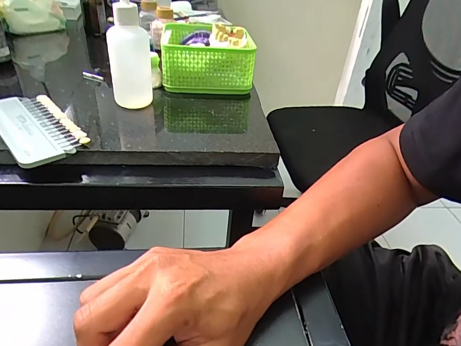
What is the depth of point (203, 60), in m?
0.468
